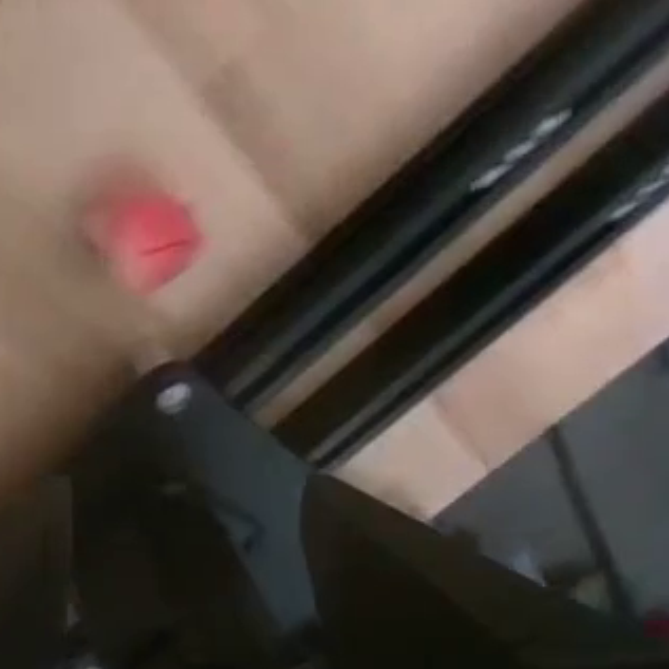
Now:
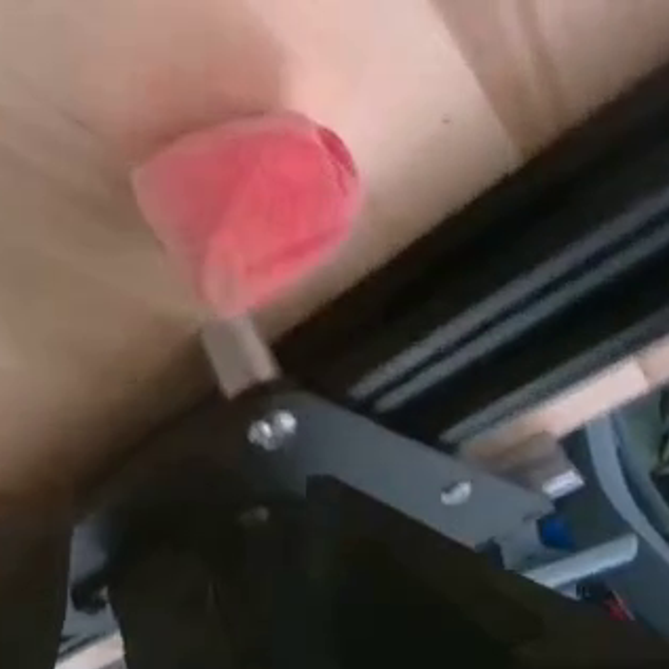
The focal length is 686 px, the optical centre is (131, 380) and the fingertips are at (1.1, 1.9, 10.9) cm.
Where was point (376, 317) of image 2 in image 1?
[234, 344]
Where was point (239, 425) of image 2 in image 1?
[150, 397]
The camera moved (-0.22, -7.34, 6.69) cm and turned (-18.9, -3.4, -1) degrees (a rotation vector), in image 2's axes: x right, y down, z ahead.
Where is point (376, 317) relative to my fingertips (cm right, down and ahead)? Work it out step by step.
In image 1: (234, 344)
Lens distortion: small
Corrected for the turn = (234, 344) rotated by (18.9, 3.4, 1) degrees = (289, 105)
Disparity in y = 105 - 317 = -212 px
Pixels from centre = 105 - 380 = -275 px
Depth = (focal length · move down - pixels from centre · move ahead) / disparity = (686 · (-7.34) - (-275) · 6.69) / (-212) = (-5035.24 - (-1839.75)) / (-212) = -3195.49 / (-212) = 15.1 cm
Right of the camera = (x - centre x) · depth / focal length = (376 - 131) · 15.1 / 686 = 5.4 cm
Down from the camera = (y - centre y) · depth / focal length = (317 - 380) · 15.1 / 686 = -1.4 cm
Offset = (right, down, depth) - fingertips = (5.4, -1.4, 15.1) - (1.1, 1.9, 10.9) = (4.3, -3.3, 4.2) cm
Between the fingers? no
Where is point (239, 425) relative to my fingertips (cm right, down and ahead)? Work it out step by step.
In image 1: (150, 397)
Lens distortion: small
Corrected for the turn = (150, 397) rotated by (18.9, 3.4, 1) degrees = (195, 164)
Disparity in y = 164 - 425 = -261 px
Pixels from centre = 164 - 380 = -216 px
Depth = (focal length · move down - pixels from centre · move ahead) / disparity = (686 · (-7.34) - (-216) · 6.69) / (-261) = (-5035.24 - (-1445.04)) / (-261) = -3590.2 / (-261) = 13.8 cm
Right of the camera = (x - centre x) · depth / focal length = (239 - 131) · 13.8 / 686 = 2.2 cm
Down from the camera = (y - centre y) · depth / focal length = (425 - 380) · 13.8 / 686 = 0.9 cm
Offset = (right, down, depth) - fingertips = (2.2, 0.9, 13.8) - (1.1, 1.9, 10.9) = (1.1, -1.0, 2.9) cm
Between the fingers? no
